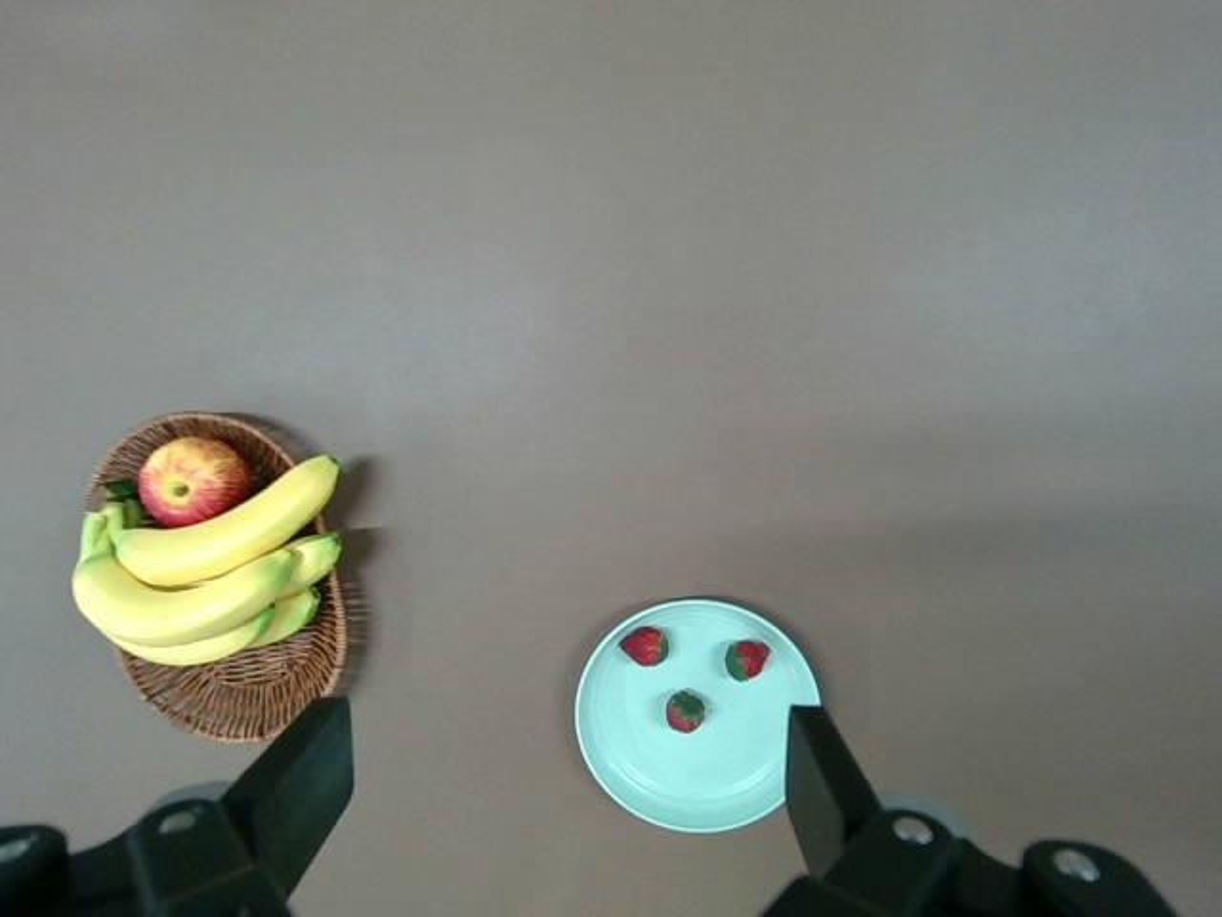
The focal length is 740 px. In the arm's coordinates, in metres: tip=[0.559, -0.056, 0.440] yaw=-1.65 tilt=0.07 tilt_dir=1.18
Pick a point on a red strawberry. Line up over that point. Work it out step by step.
Red strawberry: pixel (646, 648)
Going straight down, the gripper lands at: (640, 505)
Offset right in the picture ≈ 0.003 m
Offset up in the picture ≈ -0.113 m
Picture right, in the arm's axes = (cos(yaw), sin(yaw)) = (cos(-1.65), sin(-1.65)) = (-0.079, -0.997)
Picture up, in the arm's axes = (-sin(yaw), cos(yaw)) = (0.997, -0.079)
Move = offset right × picture right + offset up × picture up = 0.003 × (-0.079, -0.997) + (-0.113) × (0.997, -0.079) = (-0.113, 0.006) m
New position = tip + move = (0.559, -0.056) + (-0.113, 0.006) = (0.446, -0.050) m
Length of the move = √((-0.113)² + 0.006²) = 0.113 m
Lined up before moving (within 0.02 m)? 0.113 ≥ 0.02, so no
